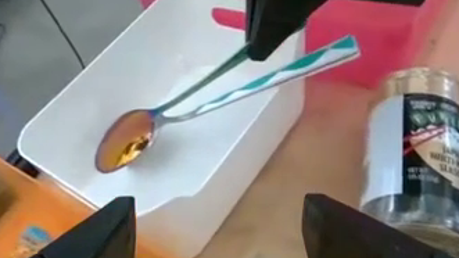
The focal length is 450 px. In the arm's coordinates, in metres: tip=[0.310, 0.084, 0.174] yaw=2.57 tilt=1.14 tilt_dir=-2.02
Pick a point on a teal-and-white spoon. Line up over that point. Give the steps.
Teal-and-white spoon: pixel (293, 74)
Going straight down, the gripper lands: below the picture
Error right in the picture ≈ 0.040 m
Error up in the picture ≈ 0.169 m
Picture right, in the arm's axes = (cos(yaw), sin(yaw)) = (cos(2.57), sin(2.57)) = (-0.841, 0.541)
Picture up, in the arm's axes = (-sin(yaw), cos(yaw)) = (-0.541, -0.841)
Move = error right * picture right + error up * picture up = 0.040 * (-0.841, 0.541) + 0.169 * (-0.541, -0.841) = (-0.125, -0.120) m
Target = tip + move = (0.310, 0.084) + (-0.125, -0.120) = (0.185, -0.036) m
Length of the move = sqrt((-0.125)^2 + (-0.120)^2) = 0.173 m
Already lined up (within 0.02 m)? 0.173 >= 0.02, so no
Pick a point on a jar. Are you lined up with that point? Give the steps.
Jar: pixel (422, 160)
Going straight down, the gripper lands: below the picture
Error right in the picture ≈ 0.094 m
Error up in the picture ≈ 0.092 m
Picture right, in the arm's axes = (cos(yaw), sin(yaw)) = (cos(2.57), sin(2.57)) = (-0.841, 0.541)
Picture up, in the arm's axes = (-sin(yaw), cos(yaw)) = (-0.541, -0.841)
Move = error right * picture right + error up * picture up = 0.094 * (-0.841, 0.541) + 0.092 * (-0.541, -0.841) = (-0.129, -0.027) m
Target = tip + move = (0.310, 0.084) + (-0.129, -0.027) = (0.181, 0.057) m
Length of the move = sqrt((-0.129)^2 + (-0.027)^2) = 0.132 m
Lined up (within 0.02 m)? 0.132 >= 0.02, so no
